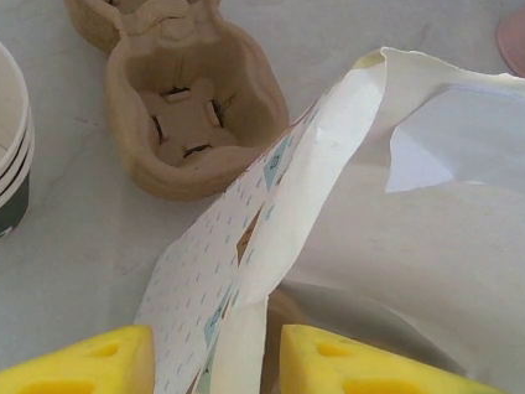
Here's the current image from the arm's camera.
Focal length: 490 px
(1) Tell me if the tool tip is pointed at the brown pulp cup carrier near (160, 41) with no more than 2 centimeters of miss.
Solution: no
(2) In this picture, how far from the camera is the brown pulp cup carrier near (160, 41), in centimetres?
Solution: 30.3
